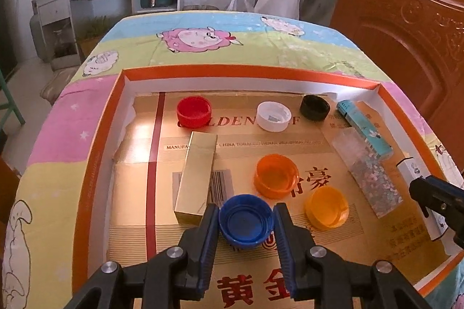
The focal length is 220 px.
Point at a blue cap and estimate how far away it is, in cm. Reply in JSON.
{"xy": [246, 222], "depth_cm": 12.1}
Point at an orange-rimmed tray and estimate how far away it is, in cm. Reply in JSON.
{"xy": [250, 70], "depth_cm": 20.5}
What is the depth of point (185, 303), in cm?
10.0
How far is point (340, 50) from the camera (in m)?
0.381
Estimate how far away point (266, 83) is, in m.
0.219
